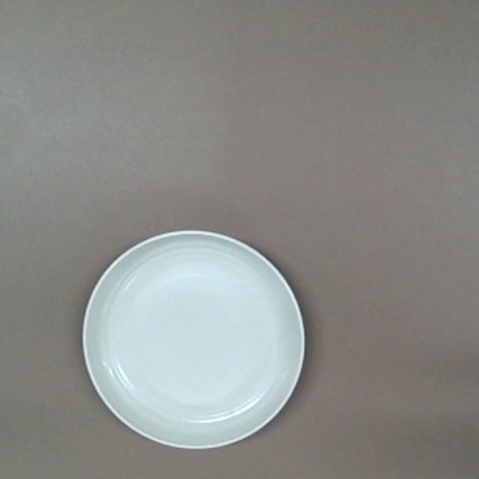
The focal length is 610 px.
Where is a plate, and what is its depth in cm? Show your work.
Location: (192, 323)
Endpoints: (83, 340), (303, 340)
Span in the image = 303 - 83 = 220 px
Actual span: about 19.9 cm
Depth = focal length * actual span / span in the image = 610 * 19.9 / 220 = 55.2 cm
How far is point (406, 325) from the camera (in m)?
0.557
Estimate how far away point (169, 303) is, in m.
0.556
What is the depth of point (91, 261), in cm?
55.8
